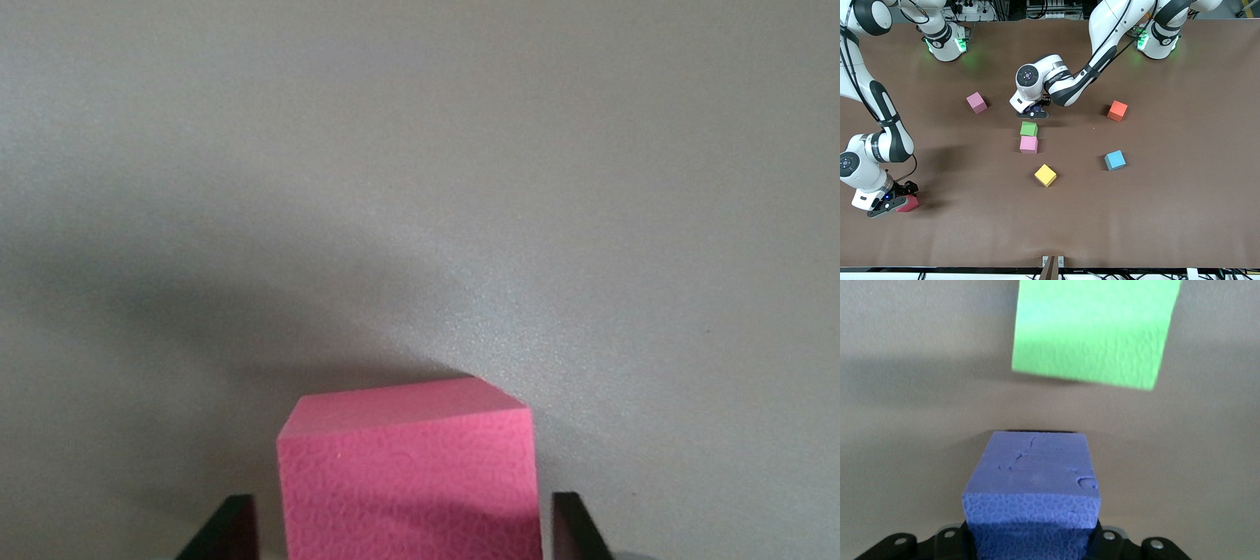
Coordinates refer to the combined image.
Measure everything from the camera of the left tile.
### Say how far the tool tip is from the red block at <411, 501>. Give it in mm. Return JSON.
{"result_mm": 46}

